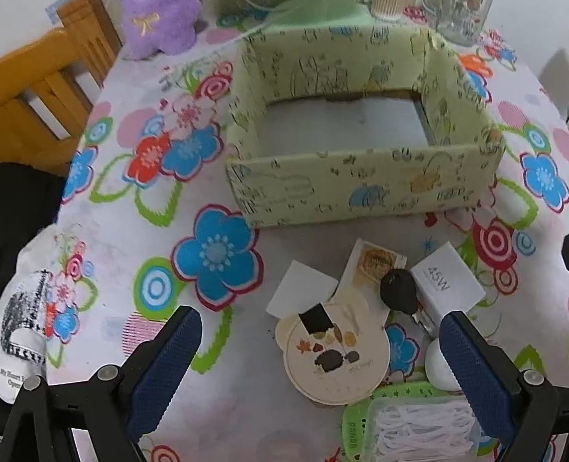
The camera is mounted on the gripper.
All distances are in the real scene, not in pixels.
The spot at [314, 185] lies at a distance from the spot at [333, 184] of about 12 mm.
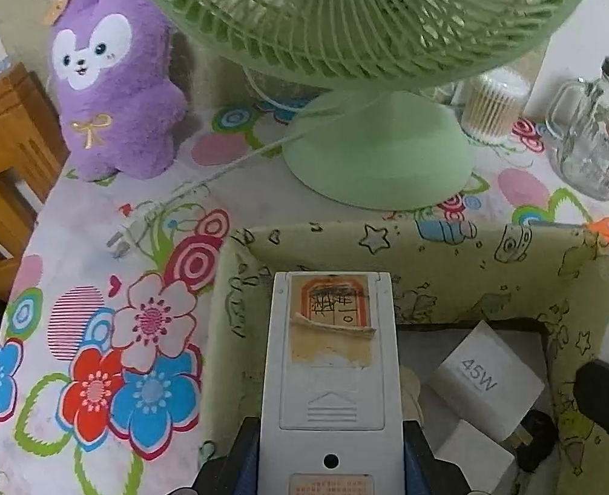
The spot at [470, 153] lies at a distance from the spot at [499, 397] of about 244 mm.
